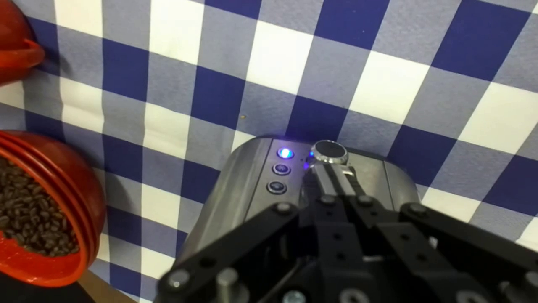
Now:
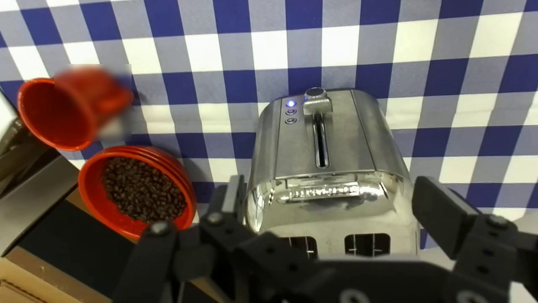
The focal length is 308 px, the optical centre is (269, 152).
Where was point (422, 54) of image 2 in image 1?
[506, 142]
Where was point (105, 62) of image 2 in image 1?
out of view
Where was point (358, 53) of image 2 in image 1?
[411, 108]
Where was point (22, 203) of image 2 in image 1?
out of view
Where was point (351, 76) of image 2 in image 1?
[388, 139]
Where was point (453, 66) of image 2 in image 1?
out of view
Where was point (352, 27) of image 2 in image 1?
[418, 65]
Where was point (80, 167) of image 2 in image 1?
out of view
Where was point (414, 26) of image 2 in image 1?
[512, 96]
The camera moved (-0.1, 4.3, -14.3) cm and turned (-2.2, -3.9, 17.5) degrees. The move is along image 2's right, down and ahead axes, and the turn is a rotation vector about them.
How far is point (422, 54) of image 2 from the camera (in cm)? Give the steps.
Match in image 1: (506, 142)
Lens distortion: small
With the camera's turn undone = (506, 142) rotated by (2.2, 3.9, -17.5) degrees = (526, 51)
Shift in x = 526 - 422 = 104 px
Pixels from centre = 526 - 269 = 257 px
Depth = (focal length · move right - pixels from centre · move ahead) / shift = (308 · (-0.1) - 257 · (-14.3)) / 104 = (-30.8 - (-3675.1)) / 104 = 3644.3 / 104 = 35.0 cm
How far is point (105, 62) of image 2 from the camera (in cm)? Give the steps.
Match in image 1: out of view, so can't triangulate
Depth ≈ 39.9 cm
